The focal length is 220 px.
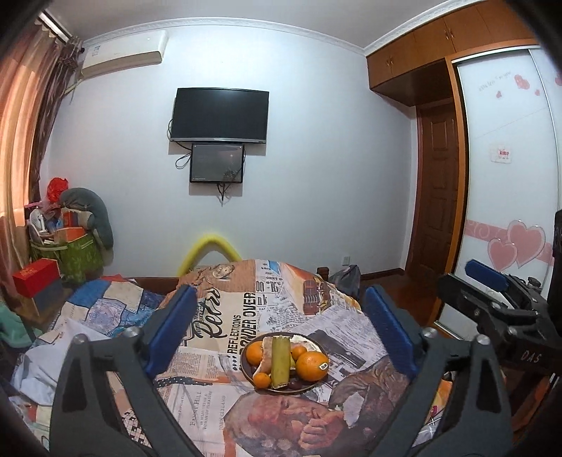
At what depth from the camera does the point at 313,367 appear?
34.8cm

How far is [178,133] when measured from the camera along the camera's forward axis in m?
1.335

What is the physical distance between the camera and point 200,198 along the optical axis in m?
1.555

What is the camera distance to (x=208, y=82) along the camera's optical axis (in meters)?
1.370

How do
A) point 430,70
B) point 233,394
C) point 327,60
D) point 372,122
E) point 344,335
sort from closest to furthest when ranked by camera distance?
point 233,394 → point 344,335 → point 430,70 → point 327,60 → point 372,122

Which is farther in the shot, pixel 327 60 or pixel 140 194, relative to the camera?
pixel 327 60

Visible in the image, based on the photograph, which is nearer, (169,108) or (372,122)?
(169,108)

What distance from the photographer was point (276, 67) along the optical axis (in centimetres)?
149.2

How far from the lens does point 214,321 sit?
585 millimetres

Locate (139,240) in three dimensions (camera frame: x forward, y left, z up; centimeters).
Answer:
(145.3, 112.5, -10.6)

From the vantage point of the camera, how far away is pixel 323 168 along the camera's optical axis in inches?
70.97

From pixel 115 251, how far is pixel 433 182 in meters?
3.087

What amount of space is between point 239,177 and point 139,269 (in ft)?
3.672

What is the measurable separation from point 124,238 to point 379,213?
7.829 ft

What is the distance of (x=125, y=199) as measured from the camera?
135.6cm

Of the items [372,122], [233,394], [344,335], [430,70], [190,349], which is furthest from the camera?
[372,122]

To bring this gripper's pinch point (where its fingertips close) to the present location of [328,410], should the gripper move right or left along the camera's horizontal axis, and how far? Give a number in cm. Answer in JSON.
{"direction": "right", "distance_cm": 8.6}

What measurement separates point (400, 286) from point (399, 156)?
143.8 cm

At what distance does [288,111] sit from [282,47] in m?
0.679

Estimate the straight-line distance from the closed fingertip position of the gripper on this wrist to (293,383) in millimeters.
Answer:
346

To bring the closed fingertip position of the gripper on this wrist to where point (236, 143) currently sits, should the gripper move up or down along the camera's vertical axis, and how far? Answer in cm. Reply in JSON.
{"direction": "up", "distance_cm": 64.8}

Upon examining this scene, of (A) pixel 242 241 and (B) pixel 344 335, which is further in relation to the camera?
(A) pixel 242 241

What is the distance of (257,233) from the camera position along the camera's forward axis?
1.746m

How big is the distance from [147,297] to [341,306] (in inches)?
35.69

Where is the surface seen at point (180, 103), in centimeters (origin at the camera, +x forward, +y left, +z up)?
(128.3, 74.7, 90.8)

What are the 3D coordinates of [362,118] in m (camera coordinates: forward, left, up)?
(1.819, -0.792, 1.056)

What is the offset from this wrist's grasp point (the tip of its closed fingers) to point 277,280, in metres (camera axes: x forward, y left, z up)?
(0.725, 0.015, -0.180)
